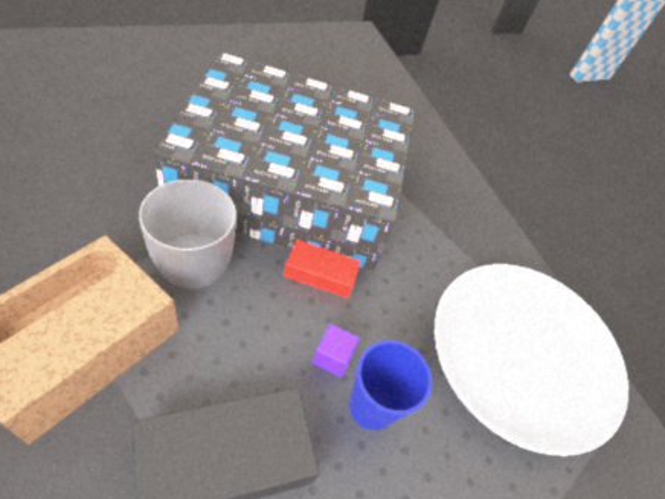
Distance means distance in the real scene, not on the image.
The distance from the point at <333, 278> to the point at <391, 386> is 13 centimeters.
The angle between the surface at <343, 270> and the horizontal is 0 degrees.
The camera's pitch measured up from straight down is 38 degrees.
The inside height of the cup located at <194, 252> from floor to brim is 8 centimeters.
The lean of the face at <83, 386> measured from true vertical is 0 degrees.
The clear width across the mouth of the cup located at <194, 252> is 8 centimeters.
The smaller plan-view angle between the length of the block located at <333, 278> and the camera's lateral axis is 16 degrees.
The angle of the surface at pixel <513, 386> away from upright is 90 degrees.
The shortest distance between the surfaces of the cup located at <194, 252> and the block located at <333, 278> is 6 centimeters.
